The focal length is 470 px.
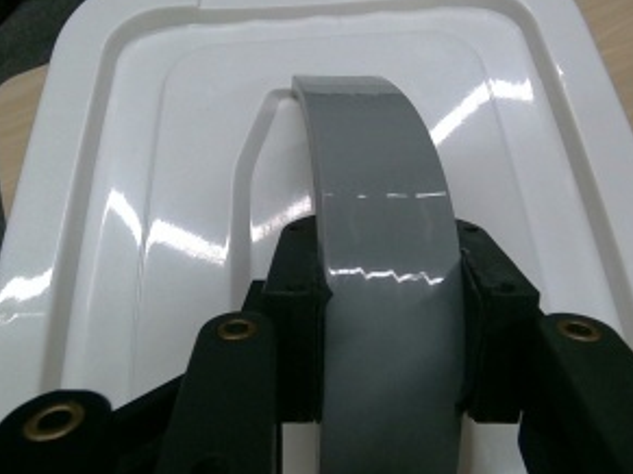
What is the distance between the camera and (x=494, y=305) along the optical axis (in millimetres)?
68

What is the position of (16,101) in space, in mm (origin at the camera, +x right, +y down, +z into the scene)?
(-209, -95, 338)

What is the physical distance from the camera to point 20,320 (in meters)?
0.13

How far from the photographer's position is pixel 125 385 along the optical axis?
128mm

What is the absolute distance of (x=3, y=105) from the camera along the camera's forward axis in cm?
33.7

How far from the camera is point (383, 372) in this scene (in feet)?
0.24

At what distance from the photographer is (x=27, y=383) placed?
0.385ft

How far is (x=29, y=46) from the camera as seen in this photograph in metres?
1.30

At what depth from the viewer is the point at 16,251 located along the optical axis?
0.14 m

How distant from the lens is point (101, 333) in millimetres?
142

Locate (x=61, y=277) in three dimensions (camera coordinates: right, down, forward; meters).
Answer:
(-0.070, 0.011, 0.133)

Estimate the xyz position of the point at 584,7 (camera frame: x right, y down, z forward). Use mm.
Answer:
(190, -163, 323)

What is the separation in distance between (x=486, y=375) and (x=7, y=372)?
0.378ft
